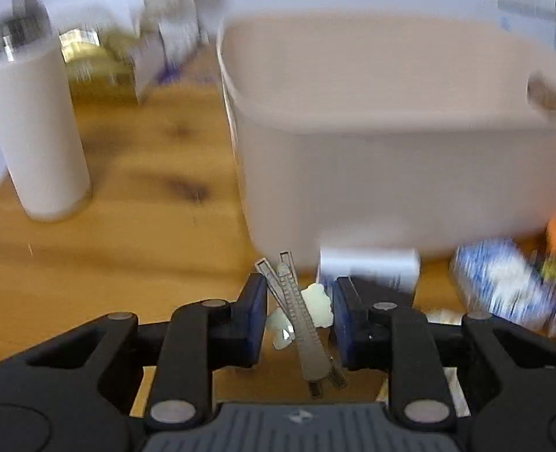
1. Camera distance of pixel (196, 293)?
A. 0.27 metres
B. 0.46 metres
A
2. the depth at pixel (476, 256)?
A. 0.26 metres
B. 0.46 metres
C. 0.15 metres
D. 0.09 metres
A
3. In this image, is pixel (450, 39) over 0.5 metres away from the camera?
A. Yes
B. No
B
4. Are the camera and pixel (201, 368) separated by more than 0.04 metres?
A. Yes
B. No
A
